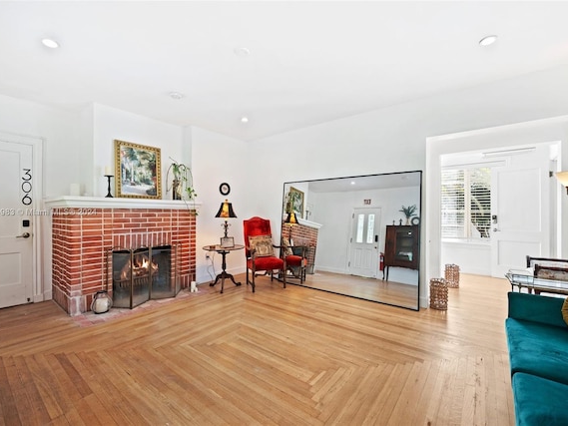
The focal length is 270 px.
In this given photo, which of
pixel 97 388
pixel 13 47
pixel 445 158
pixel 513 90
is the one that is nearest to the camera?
pixel 97 388

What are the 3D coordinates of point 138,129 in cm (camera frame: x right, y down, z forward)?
(-214, -123, 394)

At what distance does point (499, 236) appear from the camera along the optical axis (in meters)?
4.87

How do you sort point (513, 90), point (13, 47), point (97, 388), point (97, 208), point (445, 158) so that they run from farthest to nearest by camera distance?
point (445, 158) > point (97, 208) > point (513, 90) > point (13, 47) > point (97, 388)

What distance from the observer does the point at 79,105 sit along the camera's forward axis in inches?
140

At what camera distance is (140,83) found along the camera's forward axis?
298 centimetres

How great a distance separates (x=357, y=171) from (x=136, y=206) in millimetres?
3129

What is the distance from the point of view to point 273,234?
492 cm

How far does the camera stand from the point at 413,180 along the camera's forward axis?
135 inches

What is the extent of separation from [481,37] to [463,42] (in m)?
0.12

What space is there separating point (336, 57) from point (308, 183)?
2.18m

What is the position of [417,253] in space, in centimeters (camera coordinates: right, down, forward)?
(173, 53, 339)

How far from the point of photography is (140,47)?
7.68ft

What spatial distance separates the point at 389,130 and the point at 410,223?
131 centimetres

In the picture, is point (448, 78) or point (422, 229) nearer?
point (448, 78)

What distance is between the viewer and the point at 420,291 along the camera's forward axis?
3.35 m

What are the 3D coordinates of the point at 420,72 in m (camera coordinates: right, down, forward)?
(1.41, -1.45, 2.70)

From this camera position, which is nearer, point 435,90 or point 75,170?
point 435,90

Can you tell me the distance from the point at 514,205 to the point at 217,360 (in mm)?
5515

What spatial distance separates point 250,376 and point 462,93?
3.69 m

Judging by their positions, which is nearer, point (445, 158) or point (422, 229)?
point (422, 229)

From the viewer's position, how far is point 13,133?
337 centimetres

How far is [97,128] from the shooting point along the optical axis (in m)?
3.54
